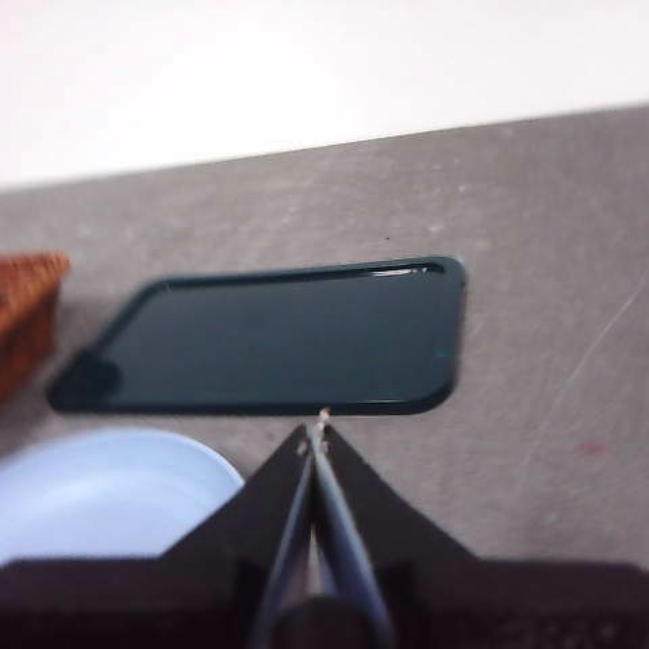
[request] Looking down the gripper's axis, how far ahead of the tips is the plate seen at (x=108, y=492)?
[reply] Around 17.3 cm forward.
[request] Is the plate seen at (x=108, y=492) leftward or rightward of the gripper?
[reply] Left, I think.
